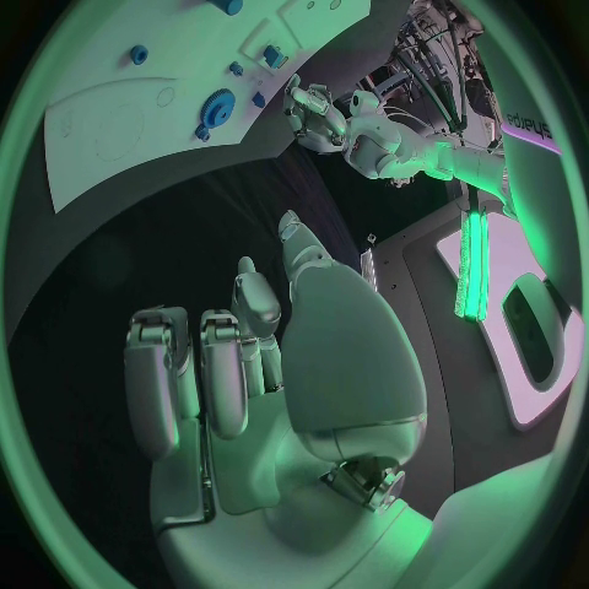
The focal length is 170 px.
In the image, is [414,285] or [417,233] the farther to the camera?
[417,233]

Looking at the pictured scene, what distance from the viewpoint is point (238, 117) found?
24.9 cm

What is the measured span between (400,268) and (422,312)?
0.677 metres

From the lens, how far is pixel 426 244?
5.929 feet

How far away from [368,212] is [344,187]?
20.26 inches

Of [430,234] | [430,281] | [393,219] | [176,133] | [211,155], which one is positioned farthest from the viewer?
[393,219]

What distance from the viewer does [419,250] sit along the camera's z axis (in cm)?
184.0

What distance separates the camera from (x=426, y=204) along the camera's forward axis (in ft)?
6.729

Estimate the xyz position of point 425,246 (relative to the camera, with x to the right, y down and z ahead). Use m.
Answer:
(1.881, -0.545, 1.814)

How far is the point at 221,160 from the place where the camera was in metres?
0.352

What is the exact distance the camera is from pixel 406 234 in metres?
2.181

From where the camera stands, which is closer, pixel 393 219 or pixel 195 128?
pixel 195 128

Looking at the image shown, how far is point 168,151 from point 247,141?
0.255m

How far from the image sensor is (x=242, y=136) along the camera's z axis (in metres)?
0.324

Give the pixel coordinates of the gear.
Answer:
[221, 108]

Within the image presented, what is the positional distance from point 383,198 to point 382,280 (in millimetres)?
1122

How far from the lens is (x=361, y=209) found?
2338 millimetres

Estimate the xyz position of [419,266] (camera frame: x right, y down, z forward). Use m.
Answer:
(1.625, -0.282, 1.702)
